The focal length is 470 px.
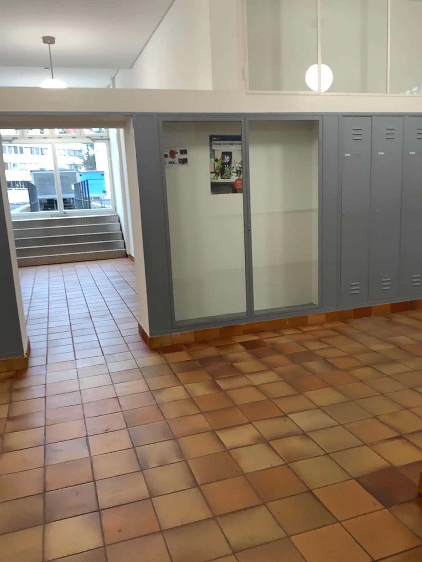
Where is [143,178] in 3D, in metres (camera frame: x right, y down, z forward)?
(-0.61, -0.89, 4.27)

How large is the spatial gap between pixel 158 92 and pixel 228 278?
197 centimetres

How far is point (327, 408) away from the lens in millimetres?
3131

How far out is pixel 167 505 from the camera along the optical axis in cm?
226

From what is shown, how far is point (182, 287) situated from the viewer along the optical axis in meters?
4.94

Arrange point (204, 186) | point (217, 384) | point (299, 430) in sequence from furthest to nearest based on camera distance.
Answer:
point (204, 186)
point (217, 384)
point (299, 430)

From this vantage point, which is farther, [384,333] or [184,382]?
[384,333]

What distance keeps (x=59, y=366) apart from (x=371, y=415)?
261cm

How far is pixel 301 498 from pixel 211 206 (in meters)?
3.24

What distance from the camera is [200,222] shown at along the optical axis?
193 inches

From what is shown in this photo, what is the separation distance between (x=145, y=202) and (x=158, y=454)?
238 centimetres

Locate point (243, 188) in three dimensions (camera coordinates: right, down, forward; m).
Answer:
(0.33, -0.84, 4.57)

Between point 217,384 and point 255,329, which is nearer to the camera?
point 217,384

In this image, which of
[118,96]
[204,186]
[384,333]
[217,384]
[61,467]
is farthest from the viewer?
[204,186]

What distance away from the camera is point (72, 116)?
4.03 metres

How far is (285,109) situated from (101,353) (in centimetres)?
295

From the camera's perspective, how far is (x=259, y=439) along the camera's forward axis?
2803 mm

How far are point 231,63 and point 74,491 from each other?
12.3ft

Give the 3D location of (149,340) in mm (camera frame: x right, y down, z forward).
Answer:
(-599, 647, 4613)

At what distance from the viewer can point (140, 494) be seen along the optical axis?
2344 mm

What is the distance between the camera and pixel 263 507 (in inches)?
87.2

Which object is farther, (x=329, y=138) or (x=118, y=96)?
(x=329, y=138)

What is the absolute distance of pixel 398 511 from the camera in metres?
2.13
